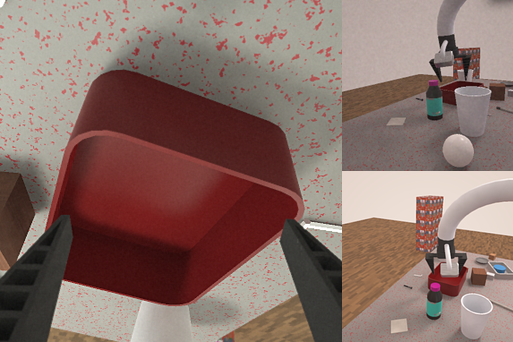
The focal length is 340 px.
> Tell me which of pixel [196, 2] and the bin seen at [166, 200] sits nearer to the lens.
It looks like pixel [196, 2] is nearer.
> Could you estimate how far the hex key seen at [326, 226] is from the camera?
The hex key seen at [326, 226] sits about 29 centimeters away.
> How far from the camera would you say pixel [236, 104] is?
About 21 centimeters.
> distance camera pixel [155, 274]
32 centimeters from the camera.
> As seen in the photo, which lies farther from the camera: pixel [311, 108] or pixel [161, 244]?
Looks like pixel [161, 244].
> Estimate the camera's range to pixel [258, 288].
Approximately 40 centimeters.
